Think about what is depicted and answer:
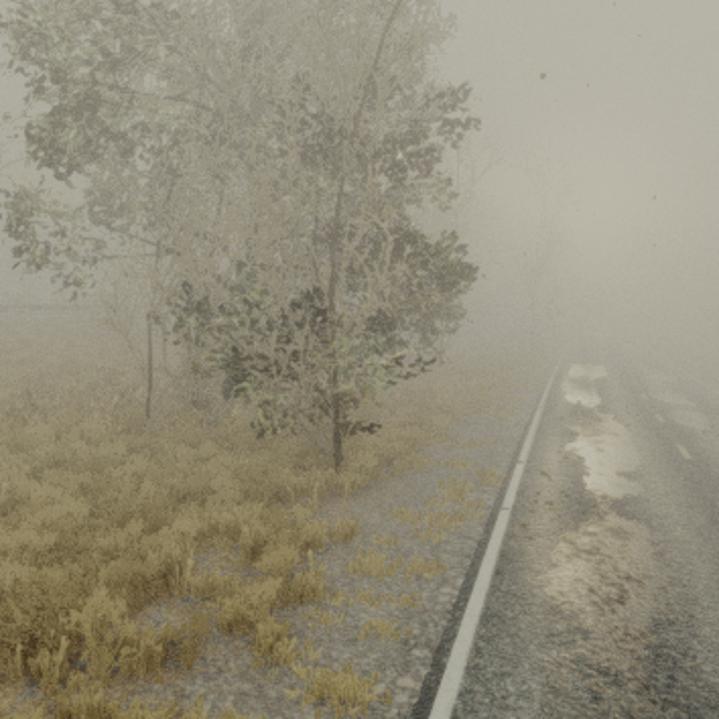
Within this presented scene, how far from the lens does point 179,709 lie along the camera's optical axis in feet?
18.7

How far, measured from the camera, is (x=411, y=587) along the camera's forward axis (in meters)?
8.19

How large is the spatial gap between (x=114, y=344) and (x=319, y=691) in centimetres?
2366

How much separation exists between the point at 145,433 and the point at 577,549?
28.1ft

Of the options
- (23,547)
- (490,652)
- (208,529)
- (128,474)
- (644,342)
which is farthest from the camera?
(644,342)

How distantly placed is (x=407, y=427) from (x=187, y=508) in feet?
22.5

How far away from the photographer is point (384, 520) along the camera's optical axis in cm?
1038

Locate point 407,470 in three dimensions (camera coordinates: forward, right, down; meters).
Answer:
(13.30, 0.99, 2.18)

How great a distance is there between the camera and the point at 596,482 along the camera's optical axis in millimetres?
12619

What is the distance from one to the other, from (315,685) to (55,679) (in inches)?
85.7

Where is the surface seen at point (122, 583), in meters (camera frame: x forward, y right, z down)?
(7.69, -2.65, 2.49)

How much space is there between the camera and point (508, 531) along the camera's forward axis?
32.4ft

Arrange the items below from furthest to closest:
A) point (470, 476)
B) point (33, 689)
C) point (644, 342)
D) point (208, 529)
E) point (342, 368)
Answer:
point (644, 342)
point (470, 476)
point (342, 368)
point (208, 529)
point (33, 689)

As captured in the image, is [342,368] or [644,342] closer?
[342,368]

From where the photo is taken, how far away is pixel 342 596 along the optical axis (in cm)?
776

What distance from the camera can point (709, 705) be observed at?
5.79 m

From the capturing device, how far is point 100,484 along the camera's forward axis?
9.43 m

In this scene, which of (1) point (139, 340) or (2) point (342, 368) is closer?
(2) point (342, 368)

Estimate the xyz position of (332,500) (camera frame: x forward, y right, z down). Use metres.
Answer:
(11.15, -0.43, 2.32)

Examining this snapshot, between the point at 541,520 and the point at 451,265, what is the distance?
553cm

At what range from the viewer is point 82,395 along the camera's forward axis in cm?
1713

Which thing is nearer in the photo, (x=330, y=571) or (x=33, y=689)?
(x=33, y=689)

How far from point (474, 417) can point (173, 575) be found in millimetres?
12958
